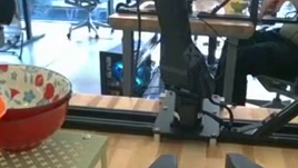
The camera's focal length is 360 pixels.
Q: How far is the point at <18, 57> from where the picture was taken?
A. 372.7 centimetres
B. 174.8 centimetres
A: A. 372.7 centimetres
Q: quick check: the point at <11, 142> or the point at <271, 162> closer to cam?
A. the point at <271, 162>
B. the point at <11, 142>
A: B. the point at <11, 142>
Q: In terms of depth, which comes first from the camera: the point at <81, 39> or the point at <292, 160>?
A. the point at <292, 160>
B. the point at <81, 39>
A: A. the point at <292, 160>
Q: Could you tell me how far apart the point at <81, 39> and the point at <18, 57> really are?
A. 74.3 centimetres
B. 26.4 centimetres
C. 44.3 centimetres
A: A. 74.3 centimetres
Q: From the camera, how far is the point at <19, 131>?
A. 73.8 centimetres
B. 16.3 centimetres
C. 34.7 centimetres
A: C. 34.7 centimetres
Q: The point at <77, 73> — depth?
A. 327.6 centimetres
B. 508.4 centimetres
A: A. 327.6 centimetres
